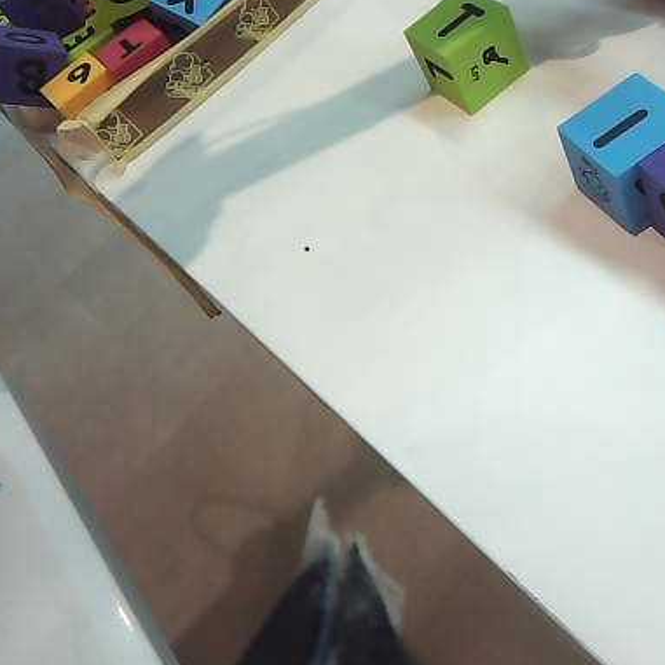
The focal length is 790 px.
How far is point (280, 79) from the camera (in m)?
0.626
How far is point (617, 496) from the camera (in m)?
0.336
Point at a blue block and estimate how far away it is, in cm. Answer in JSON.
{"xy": [634, 119], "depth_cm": 38.9}
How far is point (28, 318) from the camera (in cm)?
185.9
